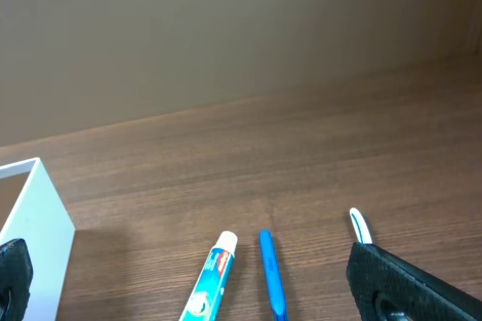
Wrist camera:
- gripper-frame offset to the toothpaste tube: 1.2 centimeters right, 14.8 centimeters down, 12.6 centimeters forward
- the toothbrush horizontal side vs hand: right
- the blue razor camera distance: 27.0 centimeters
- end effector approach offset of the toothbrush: 17.2 centimeters
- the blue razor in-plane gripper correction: 5.7 centimeters right, 14.2 centimeters down
